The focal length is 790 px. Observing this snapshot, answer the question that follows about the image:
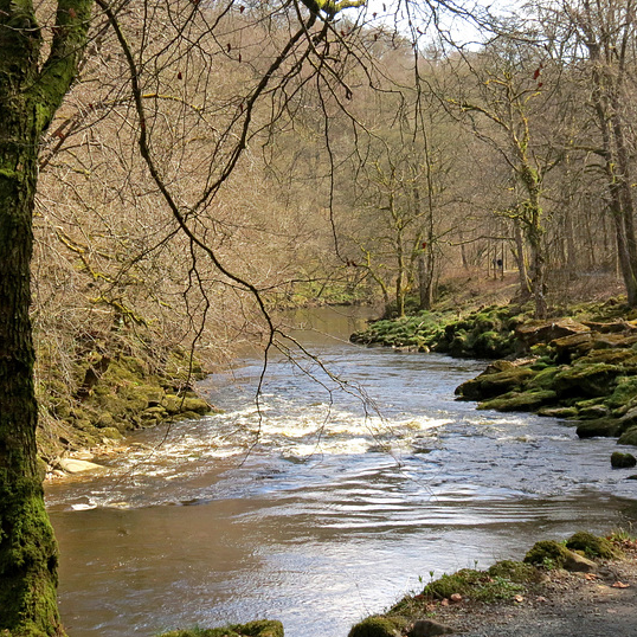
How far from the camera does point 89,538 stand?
8580 millimetres

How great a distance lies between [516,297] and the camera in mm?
31809

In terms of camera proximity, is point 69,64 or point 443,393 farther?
point 443,393

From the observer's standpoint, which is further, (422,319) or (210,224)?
(422,319)

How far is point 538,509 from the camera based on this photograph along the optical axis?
30.0 feet

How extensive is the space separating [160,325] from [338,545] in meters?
4.76

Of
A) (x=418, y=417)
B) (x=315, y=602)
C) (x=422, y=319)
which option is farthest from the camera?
(x=422, y=319)

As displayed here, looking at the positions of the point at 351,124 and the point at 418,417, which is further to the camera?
the point at 418,417

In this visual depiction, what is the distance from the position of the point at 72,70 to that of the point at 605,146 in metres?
19.8

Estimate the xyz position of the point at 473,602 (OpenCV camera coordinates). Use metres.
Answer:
(1.00, 1.84, 5.11)

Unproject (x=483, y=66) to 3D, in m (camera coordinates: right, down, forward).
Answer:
(1.22, -1.85, 5.78)

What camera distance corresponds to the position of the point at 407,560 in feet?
24.5

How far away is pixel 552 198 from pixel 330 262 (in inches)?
584

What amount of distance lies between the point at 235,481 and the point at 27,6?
8.00 meters

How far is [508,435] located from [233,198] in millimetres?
6497

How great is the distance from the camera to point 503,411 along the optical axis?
1654cm

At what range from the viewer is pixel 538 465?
37.8ft

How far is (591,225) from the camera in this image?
3366 cm

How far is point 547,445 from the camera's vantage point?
12898 millimetres

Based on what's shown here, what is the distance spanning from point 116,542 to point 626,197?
770 inches

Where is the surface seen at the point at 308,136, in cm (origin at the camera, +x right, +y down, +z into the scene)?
(-6, -117, 505)

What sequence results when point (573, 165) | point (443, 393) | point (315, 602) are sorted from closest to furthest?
point (315, 602) < point (443, 393) < point (573, 165)

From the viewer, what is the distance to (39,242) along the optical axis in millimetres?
8148
